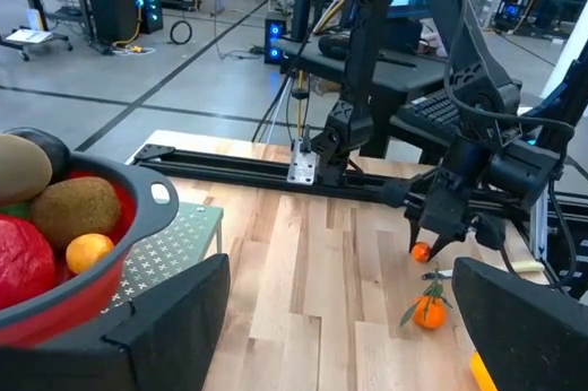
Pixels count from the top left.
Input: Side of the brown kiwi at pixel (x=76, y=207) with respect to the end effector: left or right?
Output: Left
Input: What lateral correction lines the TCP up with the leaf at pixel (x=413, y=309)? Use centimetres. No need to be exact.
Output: Right: 13 cm
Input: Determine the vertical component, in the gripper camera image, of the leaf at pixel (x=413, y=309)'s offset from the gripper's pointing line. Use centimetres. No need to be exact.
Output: Down: 24 cm
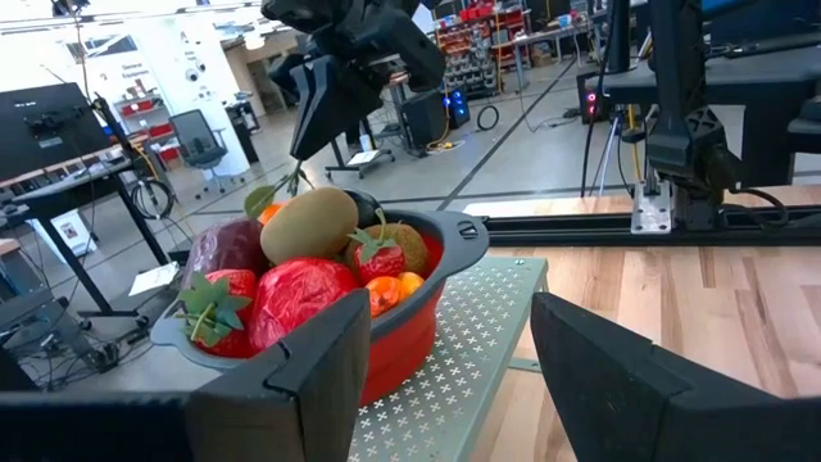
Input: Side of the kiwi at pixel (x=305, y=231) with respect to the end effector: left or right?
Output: Left
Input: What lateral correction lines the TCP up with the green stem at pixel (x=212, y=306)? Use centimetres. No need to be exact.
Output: Left: 12 cm
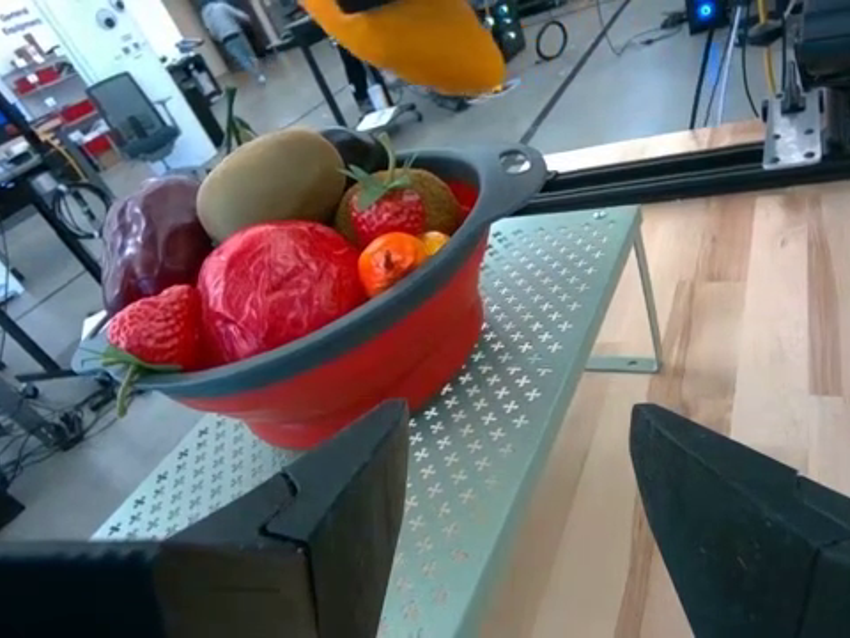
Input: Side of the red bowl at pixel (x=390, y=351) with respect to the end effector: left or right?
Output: Left
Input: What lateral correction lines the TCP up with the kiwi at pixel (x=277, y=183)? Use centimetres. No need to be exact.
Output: Left: 9 cm
